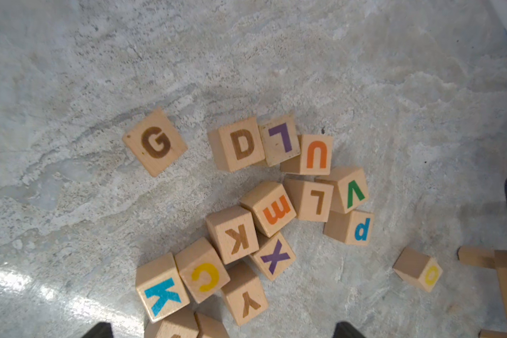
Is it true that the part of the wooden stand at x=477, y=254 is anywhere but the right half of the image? no
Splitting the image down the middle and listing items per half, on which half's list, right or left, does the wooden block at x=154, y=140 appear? left
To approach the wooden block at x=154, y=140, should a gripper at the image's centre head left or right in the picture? left
